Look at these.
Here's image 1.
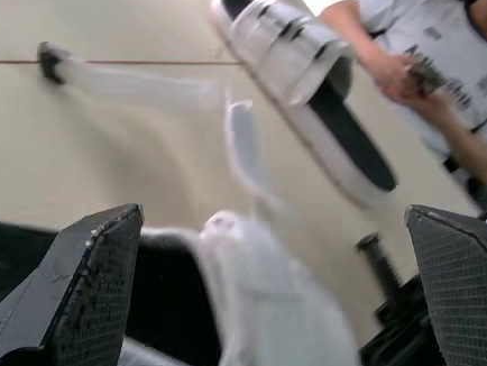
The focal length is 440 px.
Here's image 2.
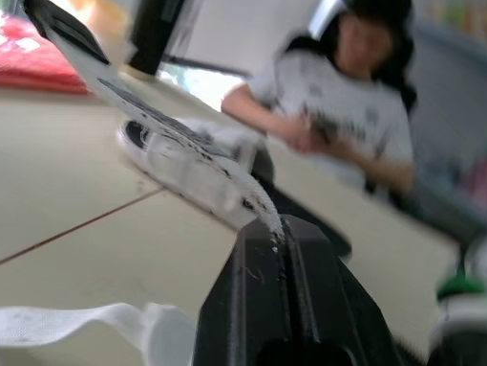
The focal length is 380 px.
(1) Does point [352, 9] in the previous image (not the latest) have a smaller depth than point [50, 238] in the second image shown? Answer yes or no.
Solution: No
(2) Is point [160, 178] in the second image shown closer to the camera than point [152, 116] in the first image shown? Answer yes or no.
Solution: No
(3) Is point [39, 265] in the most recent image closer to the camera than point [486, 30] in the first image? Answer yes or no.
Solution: Yes
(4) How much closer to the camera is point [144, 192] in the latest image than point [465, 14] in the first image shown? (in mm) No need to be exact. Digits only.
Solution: 747
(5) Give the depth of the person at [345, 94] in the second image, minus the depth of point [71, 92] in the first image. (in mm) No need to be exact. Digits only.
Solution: 834
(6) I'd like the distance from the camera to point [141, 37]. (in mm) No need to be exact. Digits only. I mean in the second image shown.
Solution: 601
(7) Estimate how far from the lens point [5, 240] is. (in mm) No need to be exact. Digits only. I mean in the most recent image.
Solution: 221
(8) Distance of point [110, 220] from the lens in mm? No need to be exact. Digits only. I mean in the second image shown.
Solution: 282
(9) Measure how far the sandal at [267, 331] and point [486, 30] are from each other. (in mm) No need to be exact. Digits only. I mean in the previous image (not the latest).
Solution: 1152
